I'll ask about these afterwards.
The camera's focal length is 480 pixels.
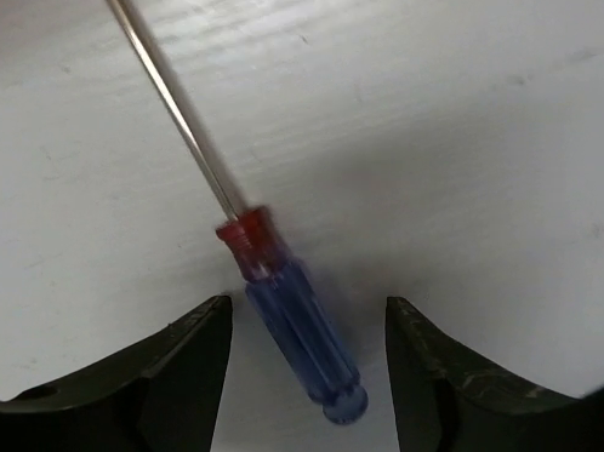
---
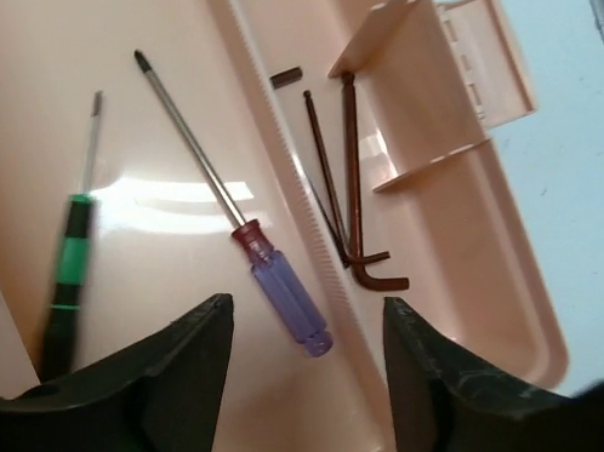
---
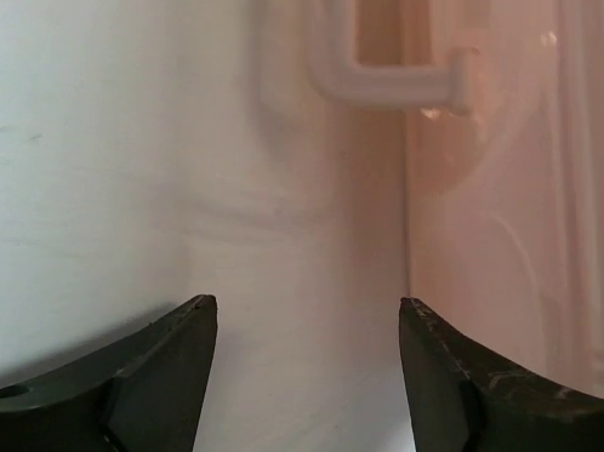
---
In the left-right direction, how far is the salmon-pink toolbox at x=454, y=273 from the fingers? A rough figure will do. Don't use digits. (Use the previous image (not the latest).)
One hundred nine millimetres to the right.
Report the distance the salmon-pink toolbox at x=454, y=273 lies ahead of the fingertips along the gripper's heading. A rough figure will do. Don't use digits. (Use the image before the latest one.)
One hundred forty-eight millimetres.
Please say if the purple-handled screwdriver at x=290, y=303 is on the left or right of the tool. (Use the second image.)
Left.
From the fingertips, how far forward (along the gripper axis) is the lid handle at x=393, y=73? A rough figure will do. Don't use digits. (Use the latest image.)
Eighty-seven millimetres.
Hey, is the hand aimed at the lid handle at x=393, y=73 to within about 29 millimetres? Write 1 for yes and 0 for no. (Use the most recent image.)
0
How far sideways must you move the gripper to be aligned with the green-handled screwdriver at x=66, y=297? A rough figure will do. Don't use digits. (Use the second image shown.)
One hundred eight millimetres to the left.
